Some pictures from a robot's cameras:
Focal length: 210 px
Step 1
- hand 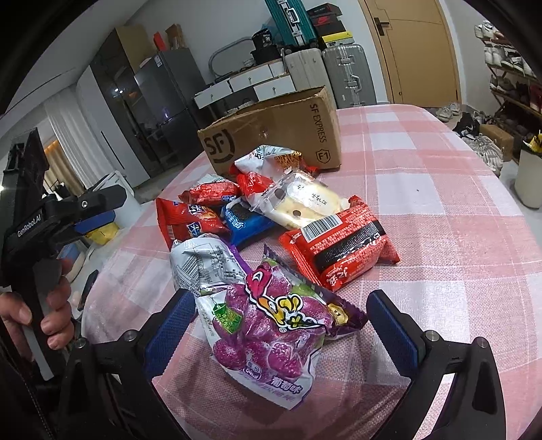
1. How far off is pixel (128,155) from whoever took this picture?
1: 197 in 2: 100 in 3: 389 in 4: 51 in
2: 100 in
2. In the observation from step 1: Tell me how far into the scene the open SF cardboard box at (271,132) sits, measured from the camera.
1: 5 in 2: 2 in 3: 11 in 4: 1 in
3: 11 in
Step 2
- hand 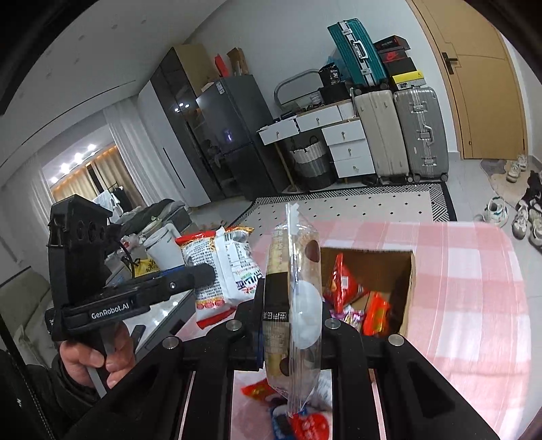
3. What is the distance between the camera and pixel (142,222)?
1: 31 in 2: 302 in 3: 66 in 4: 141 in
3: 66 in
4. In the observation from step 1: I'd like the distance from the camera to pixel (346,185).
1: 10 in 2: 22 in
1: 10 in
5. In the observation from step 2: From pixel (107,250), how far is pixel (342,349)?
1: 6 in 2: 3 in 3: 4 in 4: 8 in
4: 8 in
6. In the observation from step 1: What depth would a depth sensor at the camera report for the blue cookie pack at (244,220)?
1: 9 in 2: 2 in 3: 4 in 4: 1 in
1: 9 in
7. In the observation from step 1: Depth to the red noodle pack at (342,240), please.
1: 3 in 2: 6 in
2: 6 in
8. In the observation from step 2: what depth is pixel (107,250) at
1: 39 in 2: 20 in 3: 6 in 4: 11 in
3: 6 in
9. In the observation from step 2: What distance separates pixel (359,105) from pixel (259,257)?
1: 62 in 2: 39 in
1: 62 in
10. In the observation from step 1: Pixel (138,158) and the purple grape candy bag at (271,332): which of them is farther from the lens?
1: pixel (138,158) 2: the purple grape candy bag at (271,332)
1: pixel (138,158)
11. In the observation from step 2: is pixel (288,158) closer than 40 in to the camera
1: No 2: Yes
1: No
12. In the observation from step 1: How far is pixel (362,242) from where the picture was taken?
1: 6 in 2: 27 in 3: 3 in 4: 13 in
1: 6 in
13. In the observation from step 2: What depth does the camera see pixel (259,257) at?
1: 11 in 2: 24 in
2: 24 in
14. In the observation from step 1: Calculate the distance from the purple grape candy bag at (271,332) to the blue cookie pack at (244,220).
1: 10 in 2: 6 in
2: 6 in
